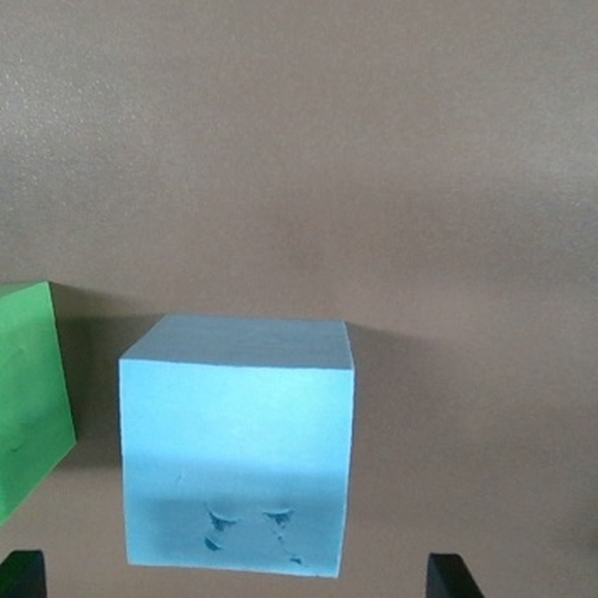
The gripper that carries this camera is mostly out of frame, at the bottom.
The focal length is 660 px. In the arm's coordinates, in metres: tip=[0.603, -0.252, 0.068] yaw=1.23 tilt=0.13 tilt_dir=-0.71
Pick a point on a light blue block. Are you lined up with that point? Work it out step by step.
Light blue block: pixel (234, 464)
Spot straight below the gripper: (241, 559)
Gap right in the picture ≈ -0.001 m
Gap up in the picture ≈ 0.028 m
Picture right, in the arm's axes = (cos(yaw), sin(yaw)) = (cos(1.23), sin(1.23)) = (0.334, 0.942)
Picture up, in the arm's axes = (-sin(yaw), cos(yaw)) = (-0.942, 0.334)
Move = gap right · picture right + gap up · picture up = -0.001 · (0.334, 0.942) + 0.028 · (-0.942, 0.334) = (-0.027, 0.008) m
Target = tip + move = (0.603, -0.252) + (-0.027, 0.008) = (0.576, -0.244) m
Length of the move = √((-0.027)² + 0.008²) = 0.028 m
Lined up (within 0.02 m)? 0.028 ≥ 0.02, so no
